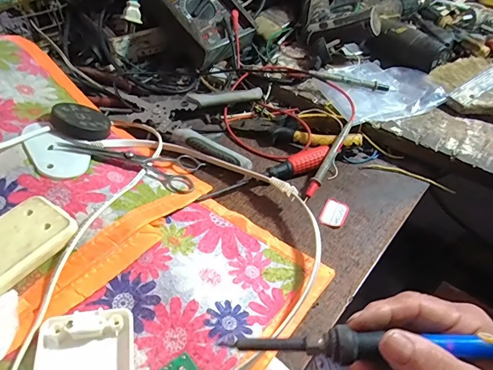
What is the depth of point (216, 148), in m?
0.41
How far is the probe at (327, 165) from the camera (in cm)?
41.7
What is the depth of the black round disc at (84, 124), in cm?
39.1
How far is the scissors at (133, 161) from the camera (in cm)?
38.0
